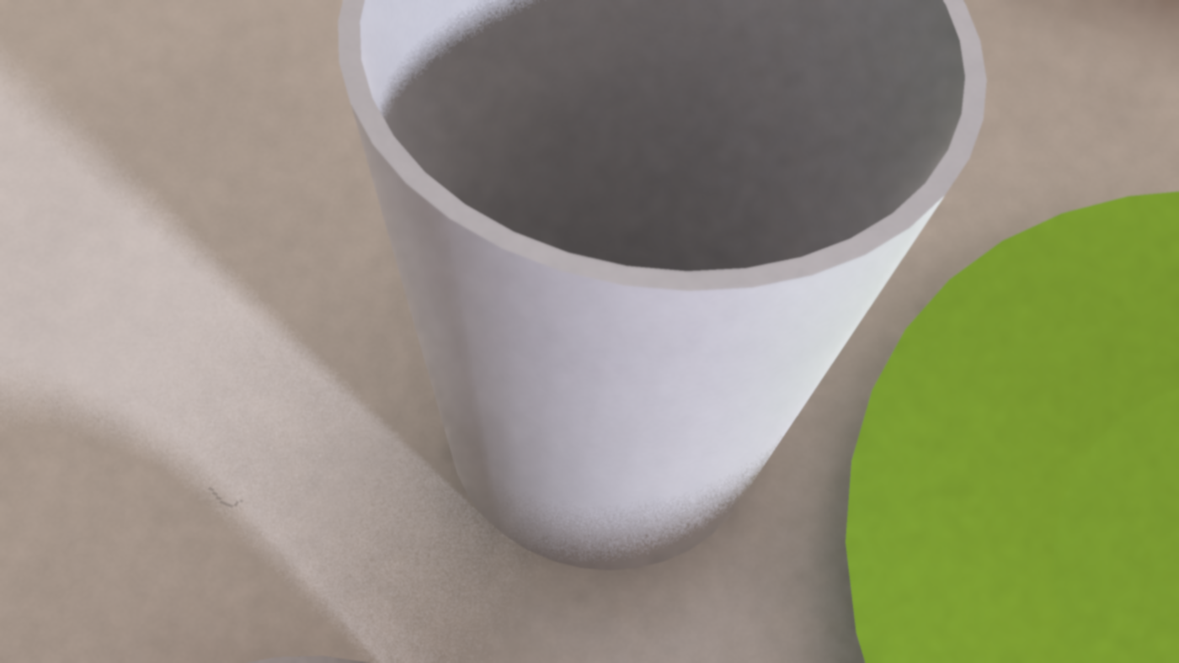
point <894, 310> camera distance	30.1 cm
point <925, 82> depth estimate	20.2 cm
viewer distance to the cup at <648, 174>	26.3 cm
